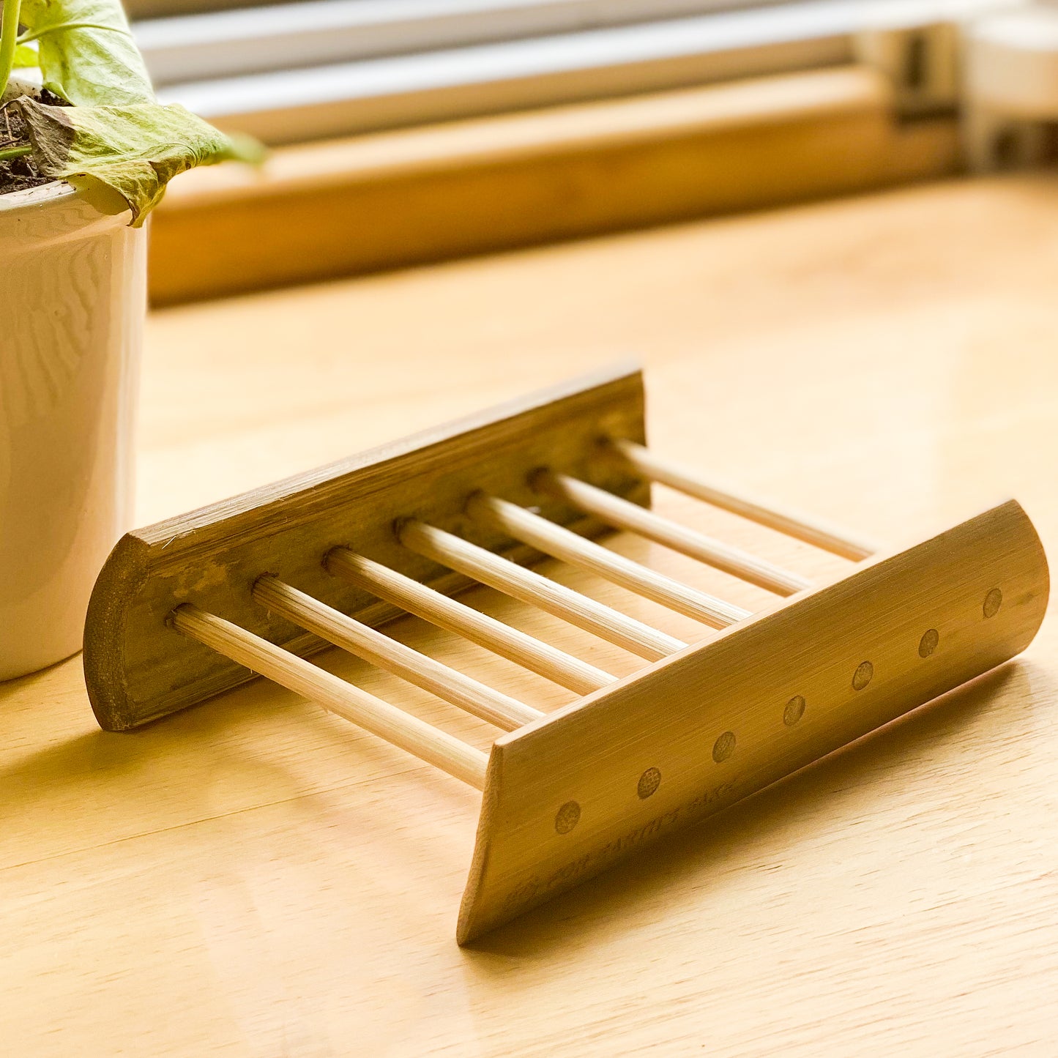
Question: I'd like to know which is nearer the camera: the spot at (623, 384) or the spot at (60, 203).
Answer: the spot at (60, 203)

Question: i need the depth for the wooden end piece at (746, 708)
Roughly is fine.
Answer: approximately 29 cm

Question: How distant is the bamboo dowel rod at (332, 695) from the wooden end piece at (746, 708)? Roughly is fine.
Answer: approximately 6 cm

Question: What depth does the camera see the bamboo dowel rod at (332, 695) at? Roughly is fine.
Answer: approximately 30 cm

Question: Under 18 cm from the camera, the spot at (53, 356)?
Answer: no

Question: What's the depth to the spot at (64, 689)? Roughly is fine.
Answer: approximately 34 cm

